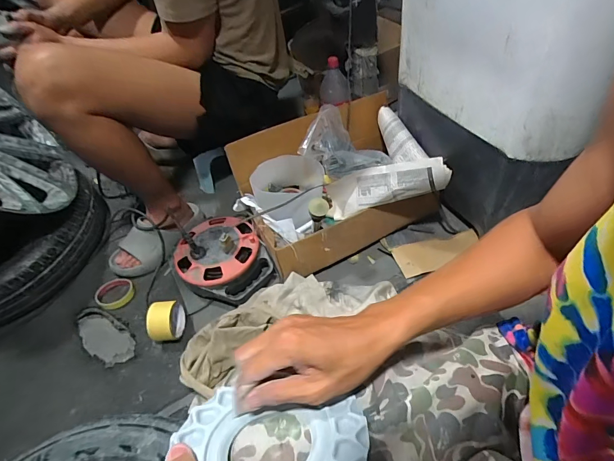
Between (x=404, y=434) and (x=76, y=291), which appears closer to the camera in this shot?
(x=404, y=434)

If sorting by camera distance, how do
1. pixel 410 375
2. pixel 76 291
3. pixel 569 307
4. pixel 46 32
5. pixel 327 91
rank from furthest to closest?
pixel 327 91
pixel 76 291
pixel 46 32
pixel 410 375
pixel 569 307

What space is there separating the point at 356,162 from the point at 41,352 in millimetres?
865

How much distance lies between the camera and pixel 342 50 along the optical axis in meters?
1.247

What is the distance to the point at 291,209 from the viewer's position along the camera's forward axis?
895 mm

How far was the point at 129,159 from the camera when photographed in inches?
31.14

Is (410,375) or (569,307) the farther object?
(410,375)

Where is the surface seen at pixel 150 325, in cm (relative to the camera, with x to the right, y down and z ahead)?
(-34.1, 21.0, 83.9)

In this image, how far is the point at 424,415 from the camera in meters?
0.333

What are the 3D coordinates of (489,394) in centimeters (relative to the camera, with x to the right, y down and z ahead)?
(17.5, 15.7, 34.0)

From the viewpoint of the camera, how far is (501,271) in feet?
1.186

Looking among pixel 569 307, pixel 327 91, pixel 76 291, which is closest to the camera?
pixel 569 307

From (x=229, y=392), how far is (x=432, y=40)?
0.729 meters

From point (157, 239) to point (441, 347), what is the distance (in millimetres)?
792

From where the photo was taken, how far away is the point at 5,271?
88.9cm

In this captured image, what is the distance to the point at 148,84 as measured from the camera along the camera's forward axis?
31.26 inches

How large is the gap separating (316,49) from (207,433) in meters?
1.309

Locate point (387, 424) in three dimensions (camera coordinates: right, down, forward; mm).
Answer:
(73, 173, 323)

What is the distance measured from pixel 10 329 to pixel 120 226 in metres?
0.358

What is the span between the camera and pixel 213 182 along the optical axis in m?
1.163

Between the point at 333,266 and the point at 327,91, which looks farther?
the point at 327,91

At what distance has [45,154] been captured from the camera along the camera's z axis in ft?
3.515

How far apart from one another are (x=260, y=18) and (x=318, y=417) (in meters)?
0.850
